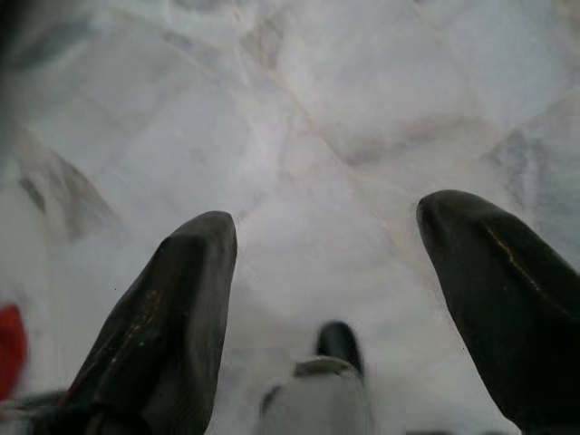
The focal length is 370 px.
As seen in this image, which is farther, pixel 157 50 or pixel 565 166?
pixel 157 50

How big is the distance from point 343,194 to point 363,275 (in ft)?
0.492

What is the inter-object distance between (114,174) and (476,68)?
745 mm

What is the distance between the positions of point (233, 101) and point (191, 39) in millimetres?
188

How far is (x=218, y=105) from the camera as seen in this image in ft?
2.405

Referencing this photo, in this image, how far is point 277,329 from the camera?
2.121 ft

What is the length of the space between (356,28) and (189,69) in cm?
35.1

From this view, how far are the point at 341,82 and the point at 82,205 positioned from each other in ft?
1.922

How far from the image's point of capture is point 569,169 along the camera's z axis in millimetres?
641

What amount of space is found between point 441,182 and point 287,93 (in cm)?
33.4

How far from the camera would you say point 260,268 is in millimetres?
666

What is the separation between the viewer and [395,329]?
626 millimetres

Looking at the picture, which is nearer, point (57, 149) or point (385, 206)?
point (385, 206)

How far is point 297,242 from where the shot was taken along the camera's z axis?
2.180 feet

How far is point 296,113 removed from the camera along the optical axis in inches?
27.71

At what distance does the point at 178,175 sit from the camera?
28.41 inches

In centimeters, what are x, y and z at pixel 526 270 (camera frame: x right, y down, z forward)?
(4.1, 1.0, 6.3)

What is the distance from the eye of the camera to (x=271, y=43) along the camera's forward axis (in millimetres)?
737

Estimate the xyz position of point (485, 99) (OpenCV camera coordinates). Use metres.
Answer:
(0.360, -0.208, 0.672)

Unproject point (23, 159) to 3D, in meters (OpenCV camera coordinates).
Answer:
(-0.603, -0.117, 0.823)

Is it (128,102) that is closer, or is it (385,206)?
(385,206)
